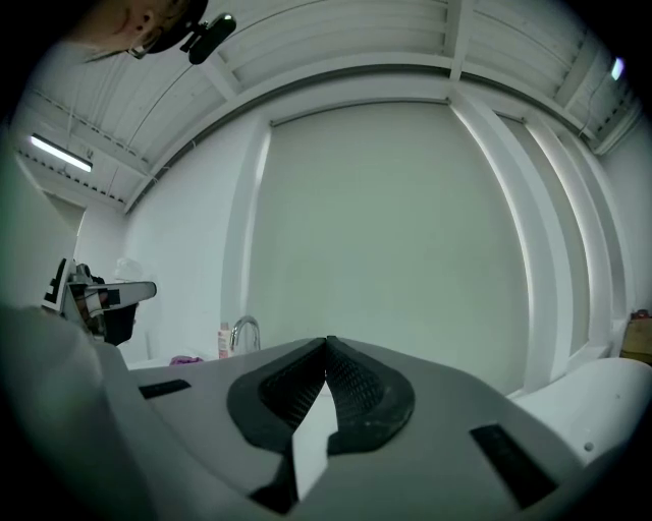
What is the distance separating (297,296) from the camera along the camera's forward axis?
678 mm

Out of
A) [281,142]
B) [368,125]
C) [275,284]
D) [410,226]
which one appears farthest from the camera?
[281,142]

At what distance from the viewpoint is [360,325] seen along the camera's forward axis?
0.59 meters

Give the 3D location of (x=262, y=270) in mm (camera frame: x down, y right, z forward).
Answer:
(51, -333, 754)

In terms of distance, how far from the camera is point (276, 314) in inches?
26.96

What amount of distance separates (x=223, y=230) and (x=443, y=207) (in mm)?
1080

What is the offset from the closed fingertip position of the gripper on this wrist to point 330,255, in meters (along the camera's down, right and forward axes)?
(-0.072, 0.021, 0.578)

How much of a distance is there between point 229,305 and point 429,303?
888 mm

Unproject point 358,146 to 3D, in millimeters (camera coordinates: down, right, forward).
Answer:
(-686, 184, 791)

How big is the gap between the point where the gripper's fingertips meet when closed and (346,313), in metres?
0.54

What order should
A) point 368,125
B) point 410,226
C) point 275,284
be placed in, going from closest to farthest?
point 410,226, point 275,284, point 368,125

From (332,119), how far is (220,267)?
122.4 cm

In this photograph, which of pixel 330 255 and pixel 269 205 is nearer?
pixel 330 255

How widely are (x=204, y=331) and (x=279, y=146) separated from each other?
1.26m

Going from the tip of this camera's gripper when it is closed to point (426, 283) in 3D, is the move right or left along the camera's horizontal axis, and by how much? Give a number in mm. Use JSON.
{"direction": "right", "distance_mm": 413}

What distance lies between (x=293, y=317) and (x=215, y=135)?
1750 millimetres

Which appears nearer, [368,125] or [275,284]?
[275,284]

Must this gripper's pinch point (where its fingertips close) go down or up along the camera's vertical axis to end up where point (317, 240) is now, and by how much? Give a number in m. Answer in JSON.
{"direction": "up", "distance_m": 0.145}

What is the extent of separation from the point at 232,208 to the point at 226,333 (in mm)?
605

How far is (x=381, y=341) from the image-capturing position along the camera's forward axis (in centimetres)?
55.5

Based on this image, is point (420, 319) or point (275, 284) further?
point (275, 284)

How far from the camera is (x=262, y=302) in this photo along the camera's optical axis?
716 millimetres

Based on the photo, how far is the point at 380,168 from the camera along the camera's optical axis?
0.73 meters

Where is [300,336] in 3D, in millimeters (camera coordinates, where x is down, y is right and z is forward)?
(339, -122, 639)

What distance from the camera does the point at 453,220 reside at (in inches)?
23.18

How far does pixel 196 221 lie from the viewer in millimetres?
770

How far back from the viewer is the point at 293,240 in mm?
745
